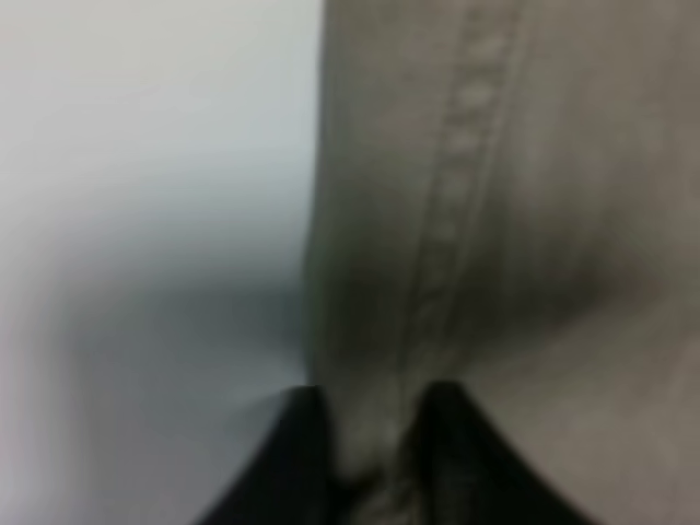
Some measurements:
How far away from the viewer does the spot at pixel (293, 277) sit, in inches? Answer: Approx. 5 in.
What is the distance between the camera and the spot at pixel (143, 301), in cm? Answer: Approx. 12 cm.
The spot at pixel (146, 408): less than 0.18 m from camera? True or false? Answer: True.
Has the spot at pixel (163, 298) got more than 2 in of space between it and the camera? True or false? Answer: True.
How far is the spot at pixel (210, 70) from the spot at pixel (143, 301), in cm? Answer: Approx. 4 cm.
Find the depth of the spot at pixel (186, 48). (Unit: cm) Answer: Approx. 10 cm.
